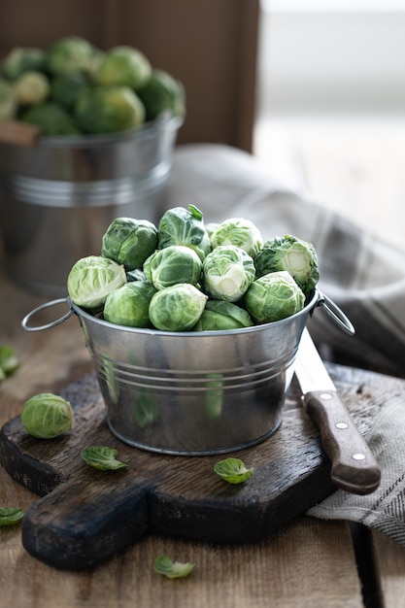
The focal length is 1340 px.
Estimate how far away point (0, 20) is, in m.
1.33
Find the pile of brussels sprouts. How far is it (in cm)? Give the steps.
Position in the image: (193, 275)
Edges: (69, 275), (318, 273)
Span in the image = sqrt((318 - 69)^2 + (275 - 273)^2) = 249 px
Real span: about 14.5 cm
Distance = focal length * real span / span in the image = 1340 * 14.5 / 249 = 78.0 cm
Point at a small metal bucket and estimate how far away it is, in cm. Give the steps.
Position in the image: (194, 381)
Edges: (25, 328), (352, 331)
Span in the image = sqrt((352 - 25)^2 + (331 - 328)^2) = 327 px
Real span: about 19.0 cm
Distance = focal length * real span / span in the image = 1340 * 19.0 / 327 = 77.9 cm
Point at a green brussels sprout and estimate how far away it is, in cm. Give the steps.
Position in the image: (108, 110)
Edges: (74, 113), (144, 108)
Span in the image = sqrt((144 - 74)^2 + (113 - 108)^2) = 70 px
Real span: about 5.7 cm
Distance = focal length * real span / span in the image = 1340 * 5.7 / 70 = 109.1 cm
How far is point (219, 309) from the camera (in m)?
0.77
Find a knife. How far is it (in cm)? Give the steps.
Position in the image: (335, 424)
Edges: (302, 333), (366, 492)
Span in the image = sqrt((366 - 302)^2 + (492 - 333)^2) = 171 px
Real span: about 9.9 cm
Distance = focal length * real span / span in the image = 1340 * 9.9 / 171 = 77.6 cm
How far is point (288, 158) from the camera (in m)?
1.42
